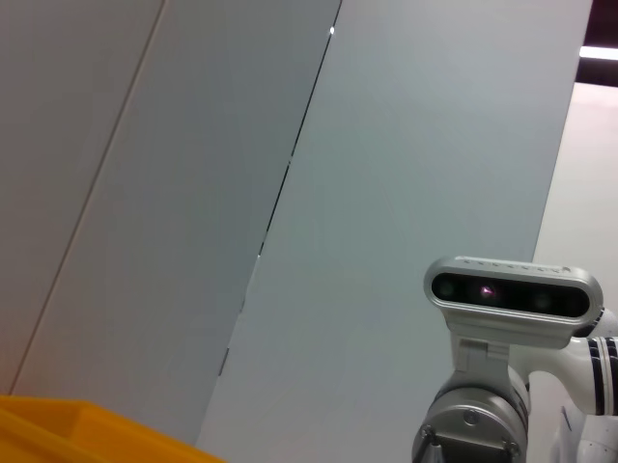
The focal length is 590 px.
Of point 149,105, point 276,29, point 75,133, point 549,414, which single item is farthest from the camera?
point 549,414

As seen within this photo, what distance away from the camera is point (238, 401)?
0.894 m

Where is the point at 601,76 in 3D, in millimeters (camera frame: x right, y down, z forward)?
(1539, -813, 3062)

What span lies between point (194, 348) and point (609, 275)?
2102 mm

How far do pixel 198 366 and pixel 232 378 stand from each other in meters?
0.075

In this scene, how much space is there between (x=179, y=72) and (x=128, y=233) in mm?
188

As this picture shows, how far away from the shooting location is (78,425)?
57.5cm

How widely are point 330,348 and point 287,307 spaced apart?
9.5 centimetres

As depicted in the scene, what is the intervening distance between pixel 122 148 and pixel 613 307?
2386 mm

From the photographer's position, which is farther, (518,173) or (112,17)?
(518,173)

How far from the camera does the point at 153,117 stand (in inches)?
25.02

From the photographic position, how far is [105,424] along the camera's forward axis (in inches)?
22.45

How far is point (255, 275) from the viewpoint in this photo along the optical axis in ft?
3.098

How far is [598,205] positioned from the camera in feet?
8.237

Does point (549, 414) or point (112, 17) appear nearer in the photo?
point (112, 17)

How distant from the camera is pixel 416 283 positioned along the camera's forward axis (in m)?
0.860

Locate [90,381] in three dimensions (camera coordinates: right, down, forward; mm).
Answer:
(-230, 160, 643)

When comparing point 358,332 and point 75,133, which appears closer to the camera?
point 75,133

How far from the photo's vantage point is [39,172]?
516mm

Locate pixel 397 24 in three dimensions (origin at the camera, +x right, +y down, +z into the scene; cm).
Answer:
(15.8, -35.0, 98.7)

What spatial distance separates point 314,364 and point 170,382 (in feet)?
0.690

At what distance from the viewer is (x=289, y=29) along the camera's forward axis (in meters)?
0.871

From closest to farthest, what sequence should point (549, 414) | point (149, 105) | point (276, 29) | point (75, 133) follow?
point (75, 133)
point (149, 105)
point (276, 29)
point (549, 414)
